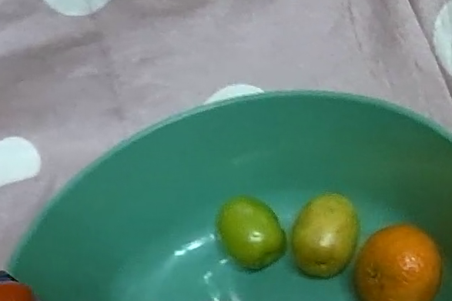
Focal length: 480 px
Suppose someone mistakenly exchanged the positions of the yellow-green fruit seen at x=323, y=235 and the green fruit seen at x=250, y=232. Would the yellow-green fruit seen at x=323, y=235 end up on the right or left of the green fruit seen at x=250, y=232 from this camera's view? Left.
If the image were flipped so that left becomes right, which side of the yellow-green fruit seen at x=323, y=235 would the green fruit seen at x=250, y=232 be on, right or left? Right.
